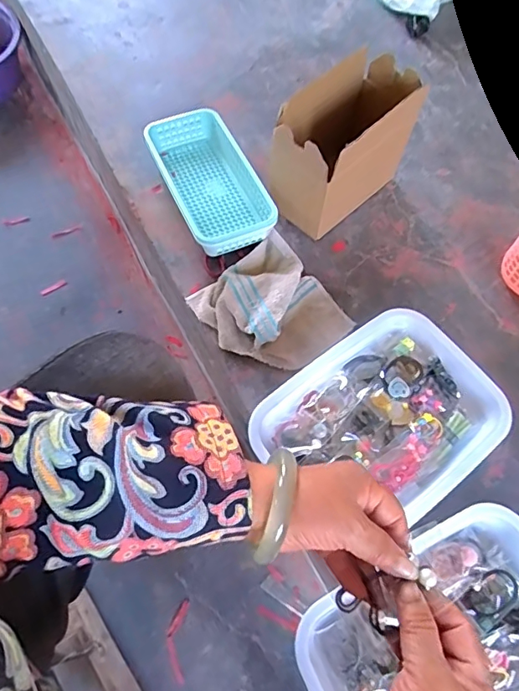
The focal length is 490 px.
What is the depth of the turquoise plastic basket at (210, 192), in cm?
75.9
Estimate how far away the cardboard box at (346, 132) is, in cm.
71.5
